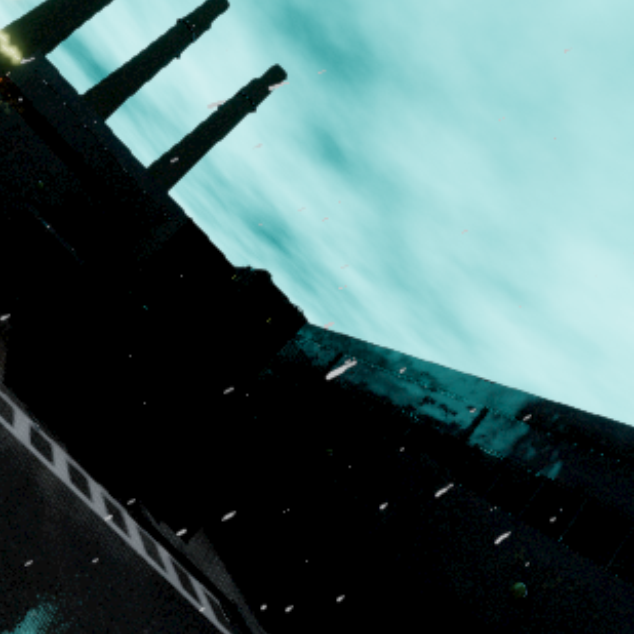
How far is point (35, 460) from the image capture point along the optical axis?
15.8 m

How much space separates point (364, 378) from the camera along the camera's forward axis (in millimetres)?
30974

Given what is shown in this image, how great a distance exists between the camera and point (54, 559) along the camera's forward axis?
38.9 feet

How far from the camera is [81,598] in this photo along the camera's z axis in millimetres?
11584

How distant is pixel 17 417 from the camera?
17493 millimetres

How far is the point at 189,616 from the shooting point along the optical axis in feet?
55.6

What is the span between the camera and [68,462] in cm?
1857

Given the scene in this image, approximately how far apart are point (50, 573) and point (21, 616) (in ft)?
6.84

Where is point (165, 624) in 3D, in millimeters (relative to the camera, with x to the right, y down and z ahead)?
(-3178, 6026, 14641)

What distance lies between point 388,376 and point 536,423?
874cm

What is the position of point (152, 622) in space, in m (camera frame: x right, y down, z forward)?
(-3.28, 5.74, 14.01)

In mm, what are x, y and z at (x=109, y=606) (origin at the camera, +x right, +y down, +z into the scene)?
(-3715, 4897, 12518)

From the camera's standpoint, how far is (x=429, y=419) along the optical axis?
25.8 meters

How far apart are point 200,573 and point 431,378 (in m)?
11.3

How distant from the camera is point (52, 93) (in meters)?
36.4
